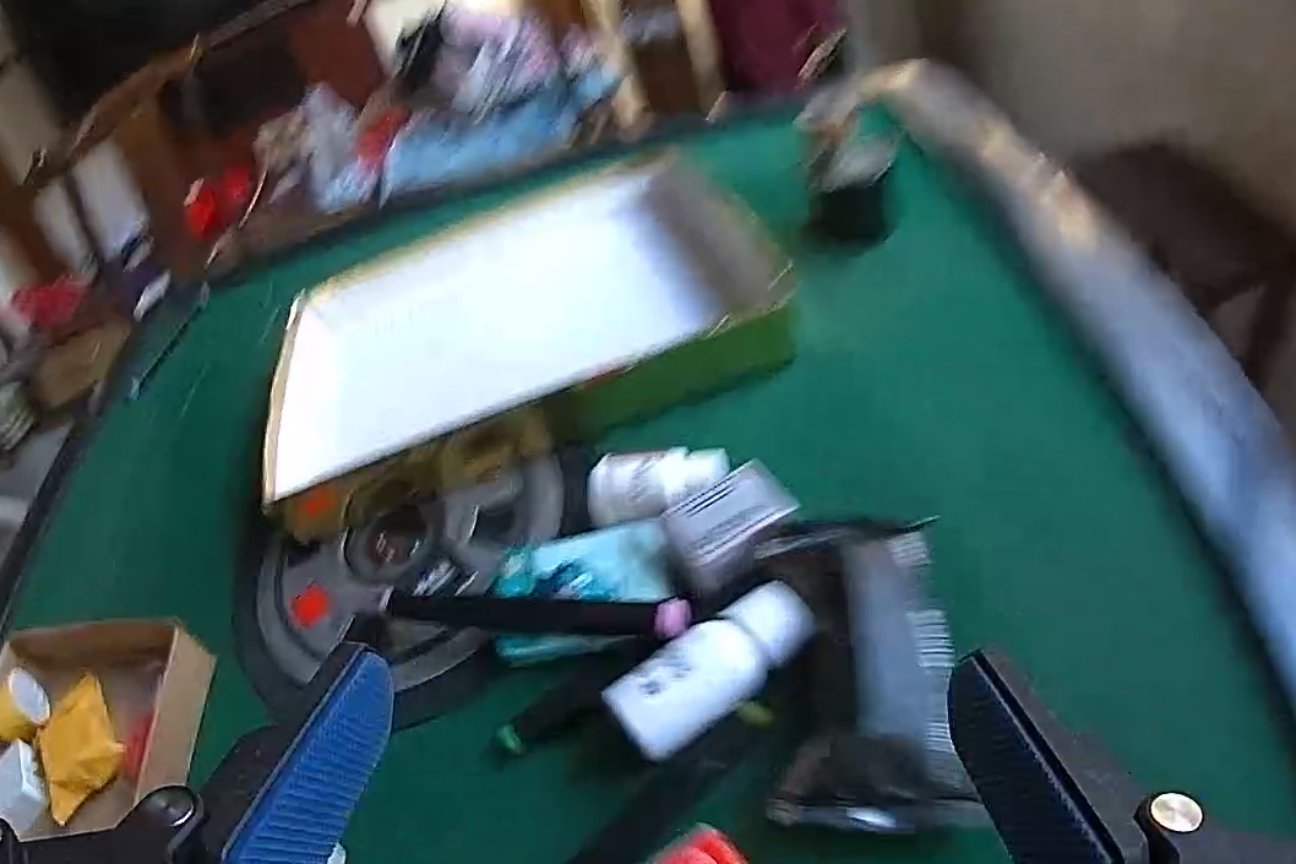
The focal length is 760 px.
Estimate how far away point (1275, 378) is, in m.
0.896
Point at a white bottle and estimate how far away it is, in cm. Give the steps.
Pixel: (717, 666)
Opposite edges: (626, 731), (802, 603)
Size in pixels = √((802 - 626)² + (731 - 603)²) = 218 px
Actual size ≈ 8.2 cm
Distance = focal length × actual size / size in pixels = 760 × 8.2 / 218 = 28.6 cm
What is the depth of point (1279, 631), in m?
0.230
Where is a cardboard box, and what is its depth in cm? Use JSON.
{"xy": [145, 666], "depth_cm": 34.8}
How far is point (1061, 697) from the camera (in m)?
0.252
